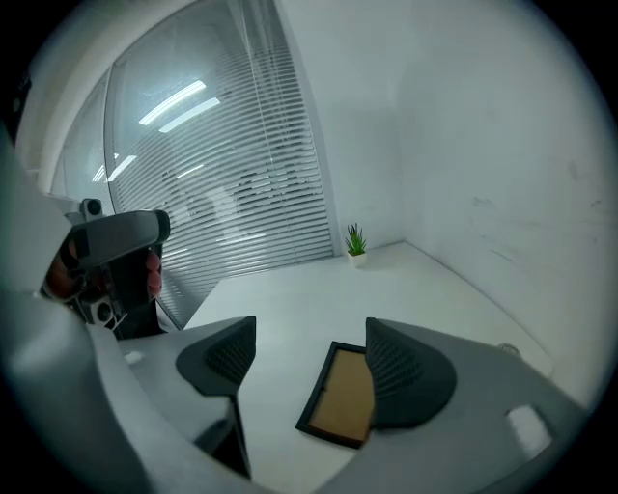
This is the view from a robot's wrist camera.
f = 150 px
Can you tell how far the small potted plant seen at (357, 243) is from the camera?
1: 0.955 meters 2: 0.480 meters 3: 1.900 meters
2
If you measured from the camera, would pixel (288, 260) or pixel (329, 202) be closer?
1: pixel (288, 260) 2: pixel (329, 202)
2
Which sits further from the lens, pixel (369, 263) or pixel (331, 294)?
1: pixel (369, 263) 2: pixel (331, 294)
1
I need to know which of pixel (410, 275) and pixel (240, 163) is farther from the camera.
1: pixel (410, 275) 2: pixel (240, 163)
2
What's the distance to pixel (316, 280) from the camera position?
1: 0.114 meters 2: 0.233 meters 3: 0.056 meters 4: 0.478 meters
4
